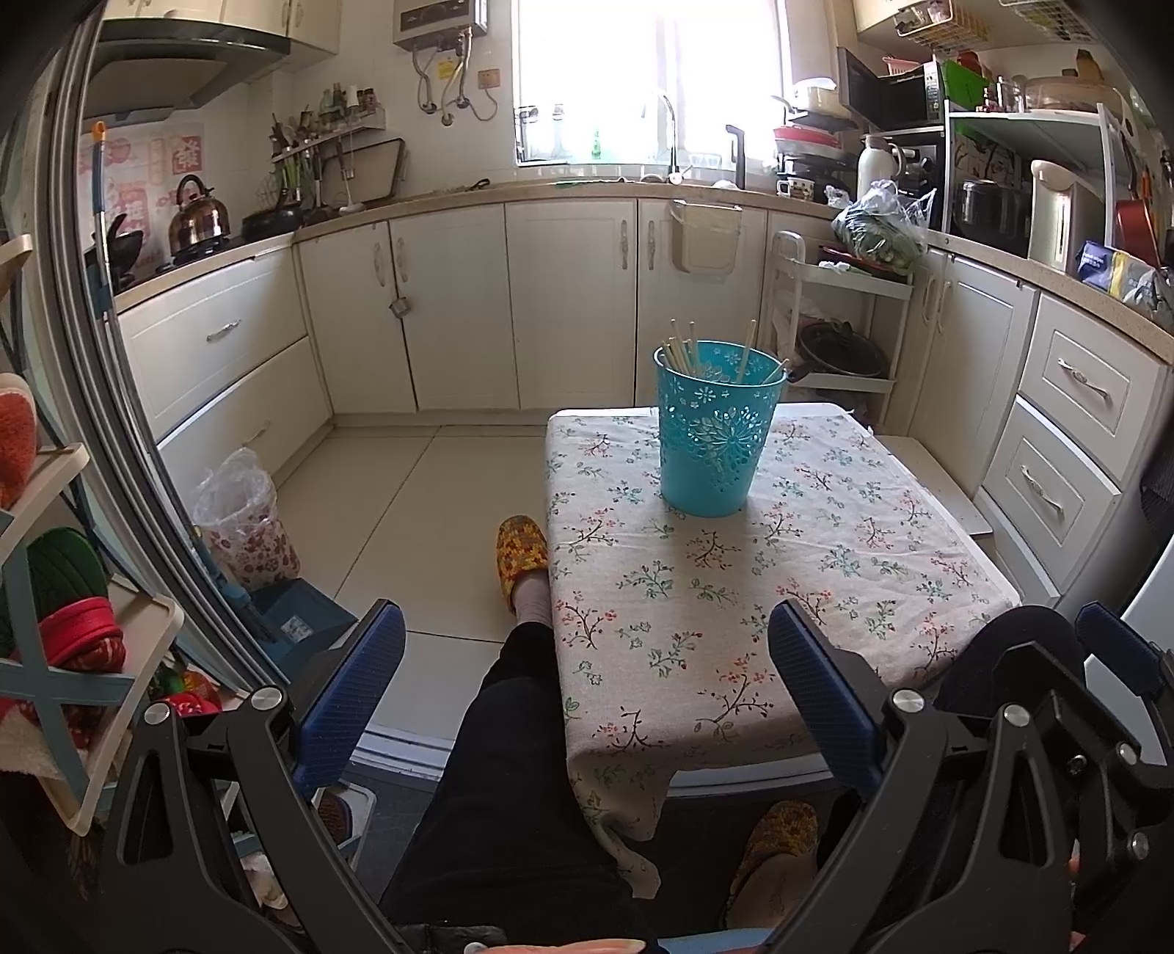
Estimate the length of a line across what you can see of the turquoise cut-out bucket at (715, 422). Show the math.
Real size ≈ 11.2 cm
Edge pixels: (660, 431), (770, 425)
Size in pixels = √((770 - 660)² + (431 - 425)²) = 110 px
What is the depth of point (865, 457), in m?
0.565
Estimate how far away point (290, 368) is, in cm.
124.7
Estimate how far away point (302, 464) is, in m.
1.366
